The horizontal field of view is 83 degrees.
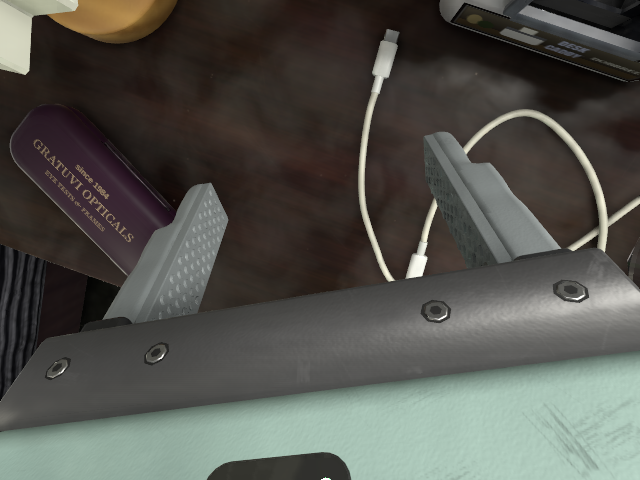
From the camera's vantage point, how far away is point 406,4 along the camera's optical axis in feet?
0.702

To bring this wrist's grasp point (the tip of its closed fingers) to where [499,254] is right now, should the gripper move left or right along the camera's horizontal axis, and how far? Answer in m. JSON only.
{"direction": "right", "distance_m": 0.042}

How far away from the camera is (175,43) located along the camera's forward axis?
0.233 metres

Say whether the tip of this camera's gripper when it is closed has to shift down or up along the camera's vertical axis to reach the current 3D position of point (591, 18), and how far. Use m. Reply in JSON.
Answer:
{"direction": "up", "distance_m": 0.098}

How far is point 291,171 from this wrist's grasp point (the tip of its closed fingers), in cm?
9.9

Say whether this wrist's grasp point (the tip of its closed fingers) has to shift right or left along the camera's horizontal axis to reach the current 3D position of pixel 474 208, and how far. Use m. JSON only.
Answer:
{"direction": "right", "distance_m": 0.043}

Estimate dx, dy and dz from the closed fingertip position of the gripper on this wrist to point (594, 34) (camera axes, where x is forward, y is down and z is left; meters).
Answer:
(0.015, -0.070, -0.127)

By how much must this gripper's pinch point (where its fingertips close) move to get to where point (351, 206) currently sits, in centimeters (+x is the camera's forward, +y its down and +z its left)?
(9.6, 0.2, -2.2)

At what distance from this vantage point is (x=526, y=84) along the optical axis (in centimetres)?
21.7

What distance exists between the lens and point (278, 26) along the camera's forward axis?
22.4 centimetres

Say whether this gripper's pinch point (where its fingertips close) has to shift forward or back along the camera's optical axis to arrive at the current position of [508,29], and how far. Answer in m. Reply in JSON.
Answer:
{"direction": "forward", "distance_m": 0.041}

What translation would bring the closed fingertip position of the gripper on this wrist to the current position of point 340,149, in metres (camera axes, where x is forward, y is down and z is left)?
(0.088, -0.035, -0.014)

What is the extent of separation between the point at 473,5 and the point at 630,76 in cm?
10.1

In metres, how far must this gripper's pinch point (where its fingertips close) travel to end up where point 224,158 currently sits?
0.121

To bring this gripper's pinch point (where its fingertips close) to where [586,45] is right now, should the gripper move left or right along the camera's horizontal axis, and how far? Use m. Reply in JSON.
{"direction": "right", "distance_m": 0.129}

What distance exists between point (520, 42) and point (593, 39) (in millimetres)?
43

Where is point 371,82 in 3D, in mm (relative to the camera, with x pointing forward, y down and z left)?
(226, -99, -32)

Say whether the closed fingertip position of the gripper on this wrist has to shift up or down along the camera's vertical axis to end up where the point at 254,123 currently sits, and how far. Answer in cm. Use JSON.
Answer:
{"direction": "up", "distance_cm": 5.3}

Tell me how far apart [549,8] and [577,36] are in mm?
52

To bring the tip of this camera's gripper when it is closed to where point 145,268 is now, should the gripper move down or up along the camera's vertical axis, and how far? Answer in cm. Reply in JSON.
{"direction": "down", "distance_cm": 3.4}
